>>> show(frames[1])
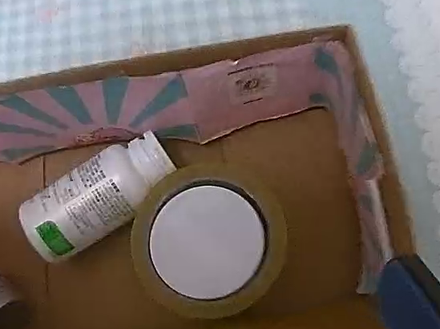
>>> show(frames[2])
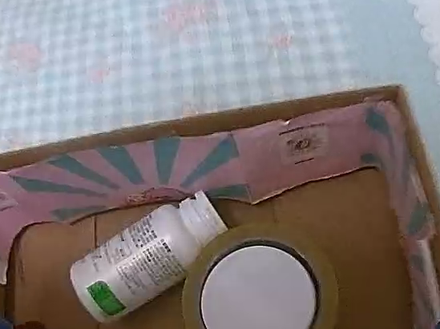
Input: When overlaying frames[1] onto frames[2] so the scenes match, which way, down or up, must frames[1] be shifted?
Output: Down
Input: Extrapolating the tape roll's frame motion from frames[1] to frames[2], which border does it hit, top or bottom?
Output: Bottom
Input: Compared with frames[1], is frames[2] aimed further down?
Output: No
